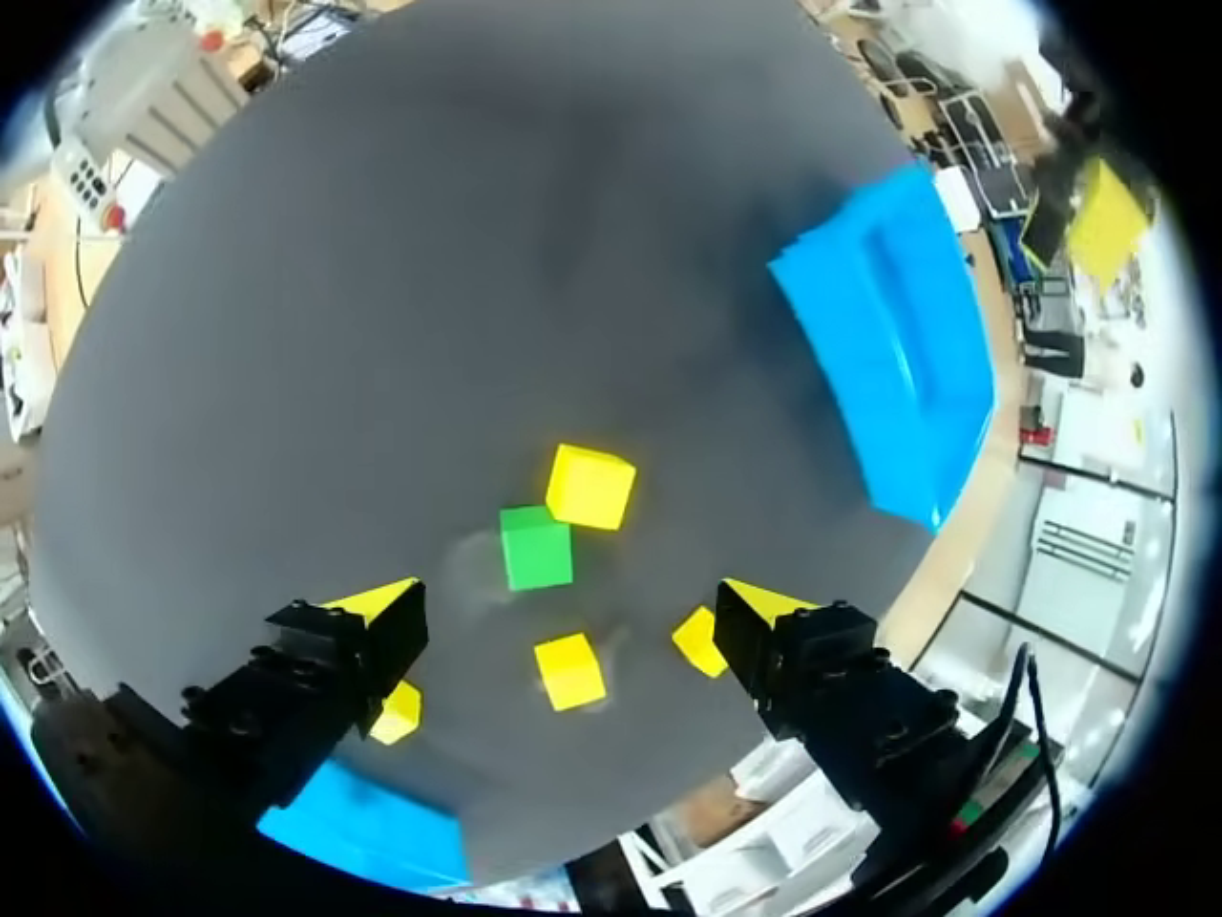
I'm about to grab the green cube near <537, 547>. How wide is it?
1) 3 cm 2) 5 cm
1
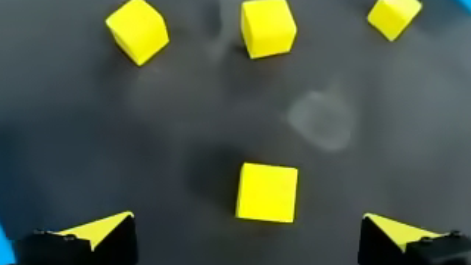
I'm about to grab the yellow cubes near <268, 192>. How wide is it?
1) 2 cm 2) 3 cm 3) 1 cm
2
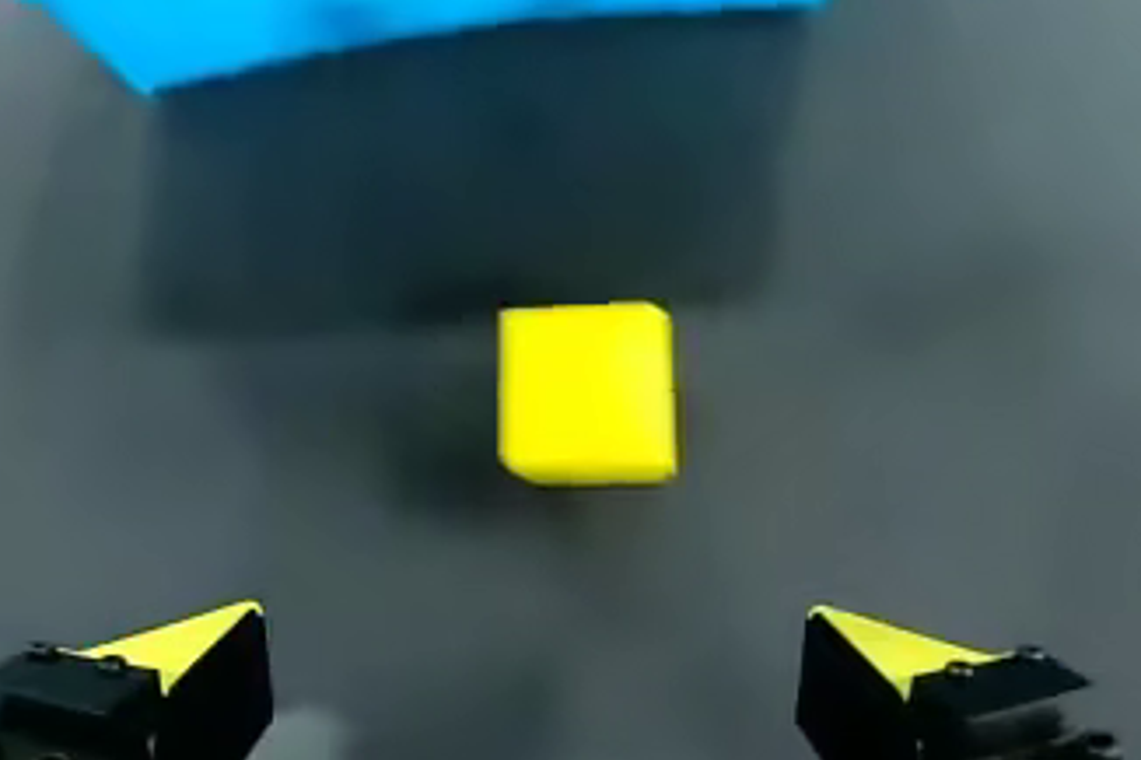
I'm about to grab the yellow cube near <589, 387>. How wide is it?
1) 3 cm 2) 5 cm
1
